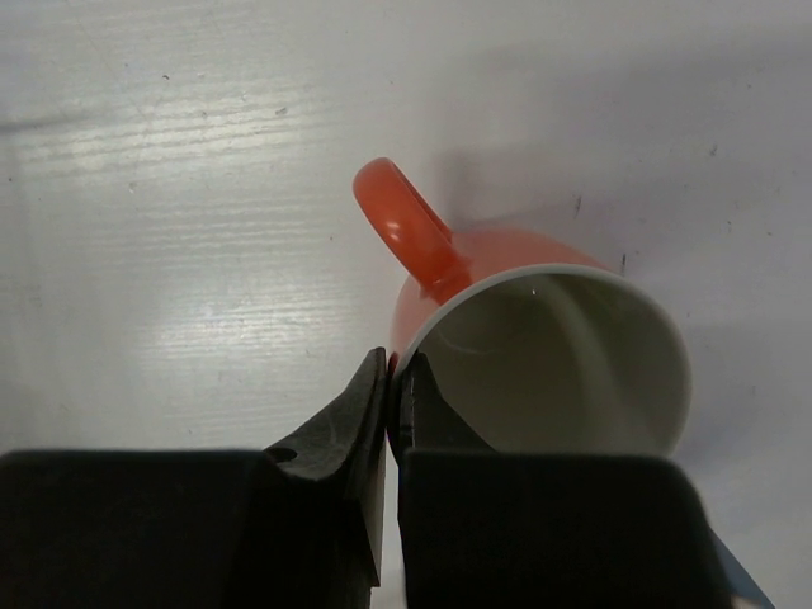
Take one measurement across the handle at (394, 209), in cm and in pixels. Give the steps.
True size ≈ 3.8 cm
Opposite edges: (361, 168), (451, 278)
Size in pixels = √((451 - 361)² + (278 - 168)²) = 142 px
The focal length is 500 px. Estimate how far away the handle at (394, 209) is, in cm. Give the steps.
Distance from the camera = focal length × true size / size in pixels = 500 × 3.8 / 142 = 13.4 cm
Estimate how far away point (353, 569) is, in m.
0.07
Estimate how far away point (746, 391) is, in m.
0.26
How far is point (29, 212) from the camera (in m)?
0.22
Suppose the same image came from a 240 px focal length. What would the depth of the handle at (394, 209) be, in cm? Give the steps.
Distance from the camera = focal length × true size / size in pixels = 240 × 3.8 / 142 = 6.4 cm
